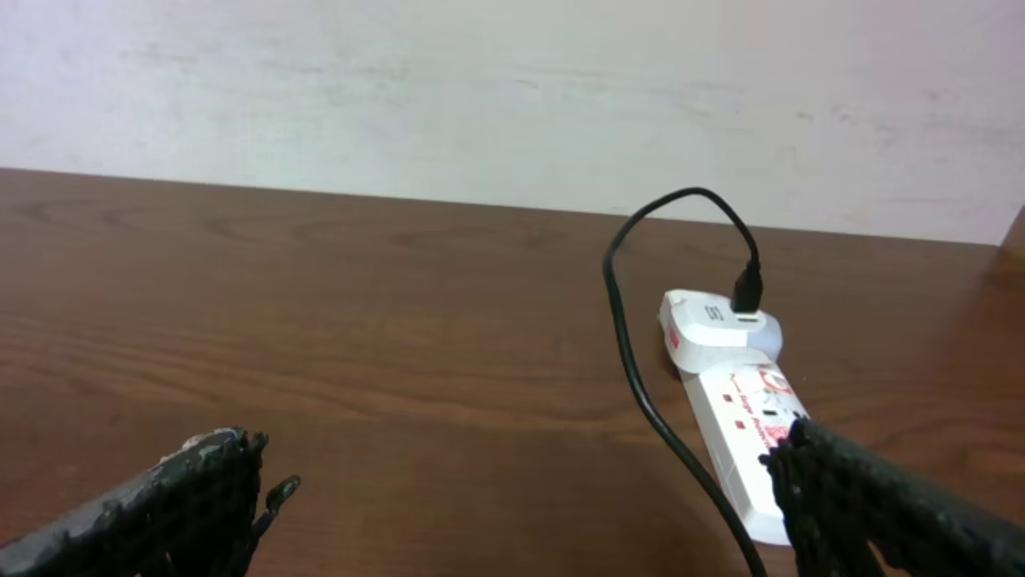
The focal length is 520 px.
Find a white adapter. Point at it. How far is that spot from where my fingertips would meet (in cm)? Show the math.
Where the fingertips would meet: pixel (506, 477), depth ~ 9.5 cm
White adapter: pixel (724, 345), depth ~ 32.9 cm
Ahead = object depth - fingertip depth = 32.9 - 9.5 = 23.4 cm
Right of the fingertips ~ 13.8 cm
Down from the fingertips ~ 0.3 cm
Distance = sqrt(ahead**2 + right**2 + down**2) = sqrt(23.4**2 + 13.8**2 + 0.3**2) = 27.2 cm
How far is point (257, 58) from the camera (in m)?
0.536
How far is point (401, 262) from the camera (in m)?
0.479
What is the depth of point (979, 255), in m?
0.576
